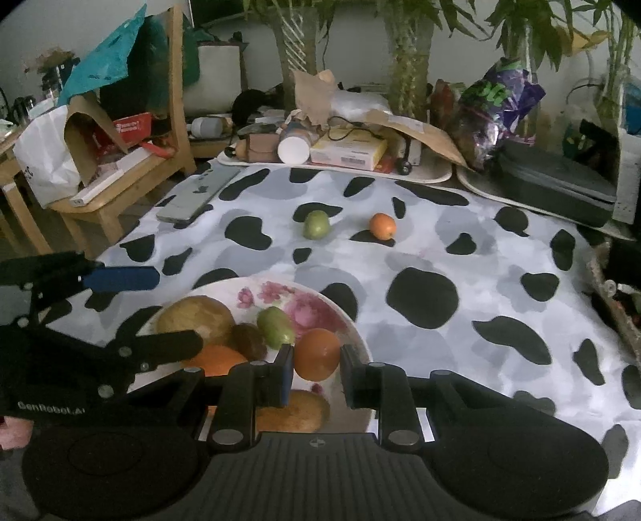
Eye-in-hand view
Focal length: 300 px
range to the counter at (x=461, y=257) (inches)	12.0
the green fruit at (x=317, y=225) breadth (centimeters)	3.2
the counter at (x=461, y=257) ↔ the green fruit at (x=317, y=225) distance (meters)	0.167
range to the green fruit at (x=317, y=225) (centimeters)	33.6
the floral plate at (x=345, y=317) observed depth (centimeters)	22.8
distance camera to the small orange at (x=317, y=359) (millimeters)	133
